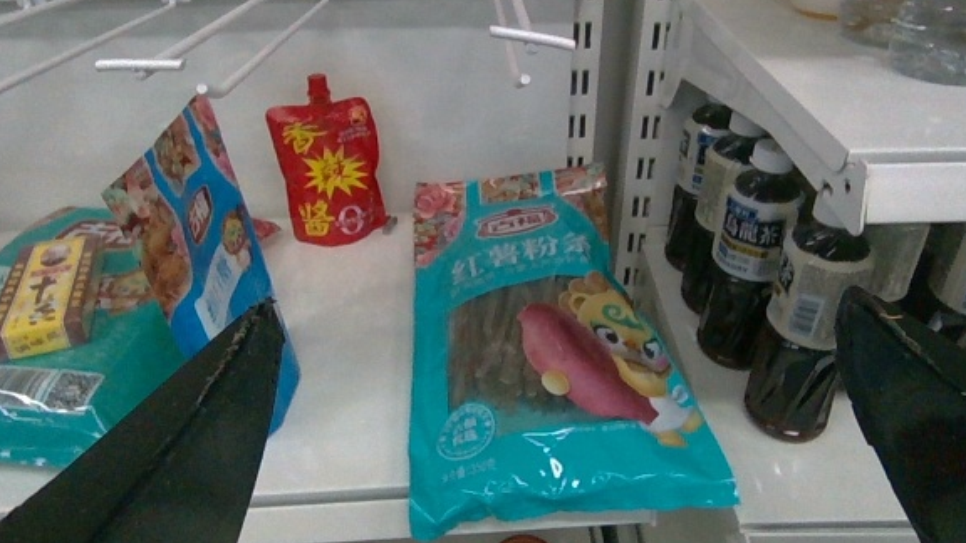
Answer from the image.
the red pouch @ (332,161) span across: 94 mm
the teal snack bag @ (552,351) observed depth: 478 mm
